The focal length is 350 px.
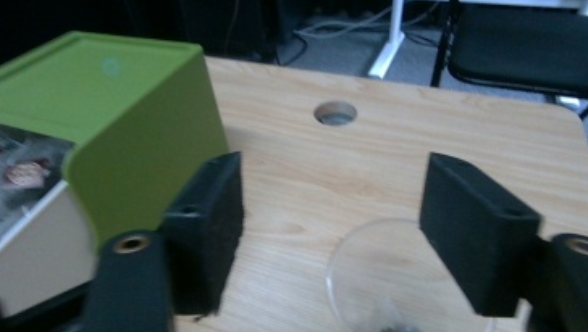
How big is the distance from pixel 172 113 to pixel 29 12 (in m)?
1.180

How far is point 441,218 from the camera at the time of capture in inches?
3.58

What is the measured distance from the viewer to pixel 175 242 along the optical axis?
7.2 centimetres

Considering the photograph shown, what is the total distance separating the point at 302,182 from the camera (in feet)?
1.075

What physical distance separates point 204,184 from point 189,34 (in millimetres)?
1654

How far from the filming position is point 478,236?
0.246 ft

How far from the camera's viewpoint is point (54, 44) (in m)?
0.289

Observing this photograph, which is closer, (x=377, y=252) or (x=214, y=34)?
(x=377, y=252)

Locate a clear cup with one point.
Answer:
[404,294]

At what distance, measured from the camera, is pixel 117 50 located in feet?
0.919

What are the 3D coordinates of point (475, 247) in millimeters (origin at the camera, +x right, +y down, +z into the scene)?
(40, 18, 76)

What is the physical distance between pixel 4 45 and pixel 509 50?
1.354m

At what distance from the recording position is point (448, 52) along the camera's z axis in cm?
87.0

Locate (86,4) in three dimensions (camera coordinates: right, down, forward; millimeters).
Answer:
(-745, -583, 1257)

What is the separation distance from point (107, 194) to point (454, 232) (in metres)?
0.191

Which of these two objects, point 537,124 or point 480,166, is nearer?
point 480,166

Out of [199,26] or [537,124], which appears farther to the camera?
[199,26]

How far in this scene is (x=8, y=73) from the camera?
10.13 inches
